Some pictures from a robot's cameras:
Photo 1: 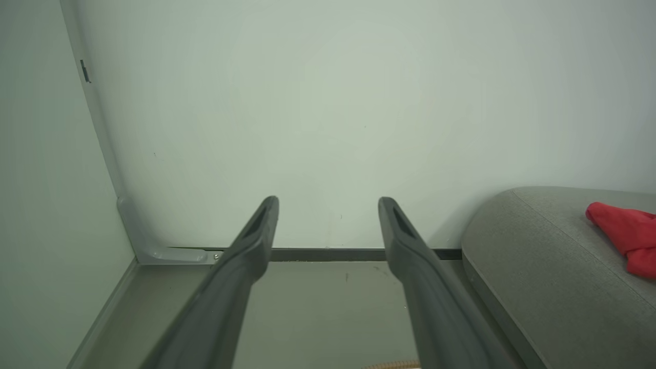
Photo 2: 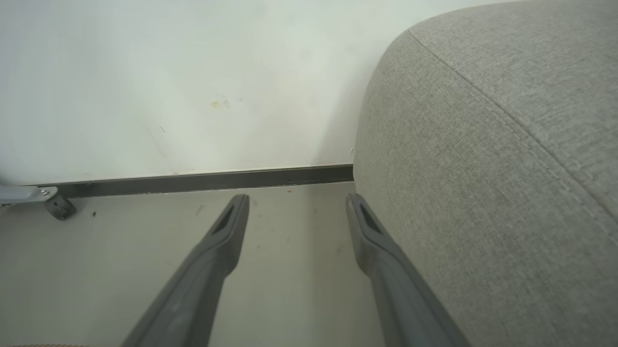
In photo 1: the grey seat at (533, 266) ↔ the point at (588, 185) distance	441 millimeters.
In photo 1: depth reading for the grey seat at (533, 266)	513 millimeters.
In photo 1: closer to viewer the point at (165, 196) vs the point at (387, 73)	The point at (387, 73).
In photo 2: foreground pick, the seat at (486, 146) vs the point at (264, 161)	The seat at (486, 146).
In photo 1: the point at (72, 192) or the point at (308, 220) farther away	The point at (308, 220).
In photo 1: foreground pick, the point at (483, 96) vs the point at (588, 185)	The point at (483, 96).
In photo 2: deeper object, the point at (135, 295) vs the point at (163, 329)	The point at (135, 295).
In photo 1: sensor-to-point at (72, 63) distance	378 millimeters.
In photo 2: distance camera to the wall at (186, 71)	392 millimeters.
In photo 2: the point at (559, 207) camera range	90 millimeters.
